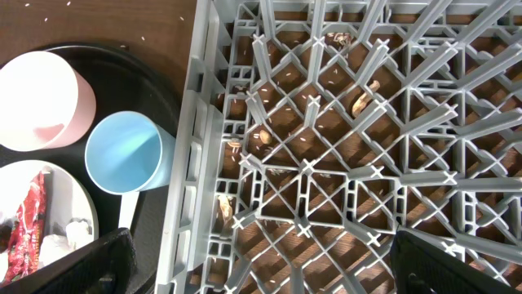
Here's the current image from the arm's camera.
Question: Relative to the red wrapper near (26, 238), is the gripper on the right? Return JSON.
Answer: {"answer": true}

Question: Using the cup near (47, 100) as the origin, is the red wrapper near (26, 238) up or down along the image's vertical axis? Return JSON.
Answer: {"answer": "down"}

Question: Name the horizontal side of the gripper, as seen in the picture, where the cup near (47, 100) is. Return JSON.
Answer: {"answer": "left"}

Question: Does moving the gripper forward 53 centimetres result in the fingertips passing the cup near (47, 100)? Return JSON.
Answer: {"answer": true}

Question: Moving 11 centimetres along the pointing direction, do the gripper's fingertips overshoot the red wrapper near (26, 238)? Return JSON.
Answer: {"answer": false}

